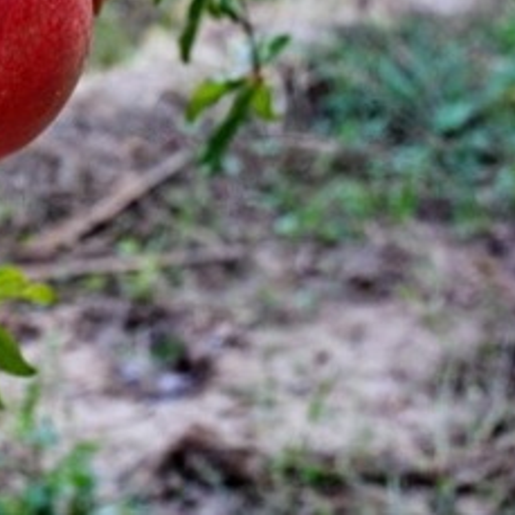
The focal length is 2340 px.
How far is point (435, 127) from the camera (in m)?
3.042
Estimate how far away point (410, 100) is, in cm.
314.1
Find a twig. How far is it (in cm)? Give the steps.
Position in the image: (133, 264)
Edges: (25, 273), (246, 253)
Apparent span = √((246 − 25)² + (273 − 253)²) = 222 px
Real span ≈ 23.9 cm
Distance = focal length × real span / apparent span = 2340 × 23.9 / 222 = 251.9 cm
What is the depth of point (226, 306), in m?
2.403
